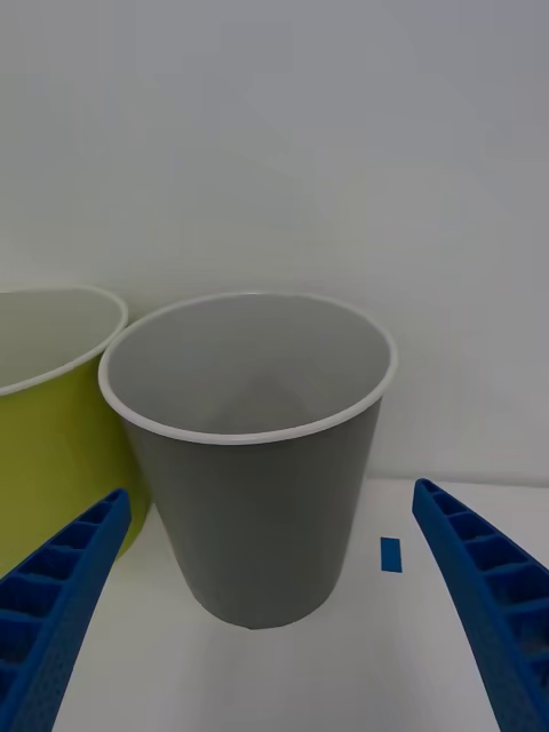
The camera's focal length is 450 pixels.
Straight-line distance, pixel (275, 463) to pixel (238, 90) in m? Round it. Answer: 0.28m.
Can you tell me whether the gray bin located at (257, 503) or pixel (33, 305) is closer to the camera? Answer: The gray bin located at (257, 503).
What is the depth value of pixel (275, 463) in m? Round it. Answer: 0.25m.
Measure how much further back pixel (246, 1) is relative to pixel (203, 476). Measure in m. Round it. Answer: 0.05m.
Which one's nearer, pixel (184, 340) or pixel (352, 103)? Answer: Pixel (352, 103).
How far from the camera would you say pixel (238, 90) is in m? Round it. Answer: 0.34m.
